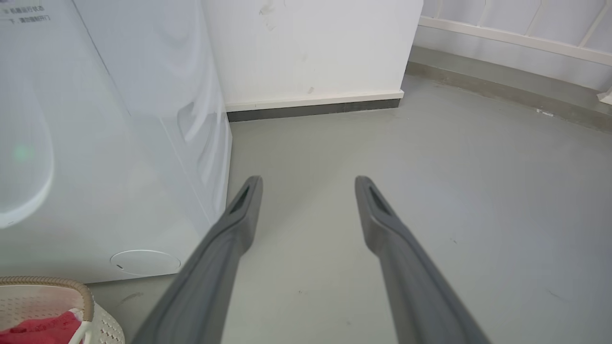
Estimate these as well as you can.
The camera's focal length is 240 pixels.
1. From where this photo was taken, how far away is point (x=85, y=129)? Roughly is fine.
around 0.23 m
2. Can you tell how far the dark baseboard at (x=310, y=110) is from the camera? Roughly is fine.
around 0.94 m
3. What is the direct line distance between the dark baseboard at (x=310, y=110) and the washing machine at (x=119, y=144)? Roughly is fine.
around 0.76 m
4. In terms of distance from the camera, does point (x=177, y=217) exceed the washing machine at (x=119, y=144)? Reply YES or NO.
YES
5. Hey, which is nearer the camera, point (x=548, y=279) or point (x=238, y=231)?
point (x=238, y=231)
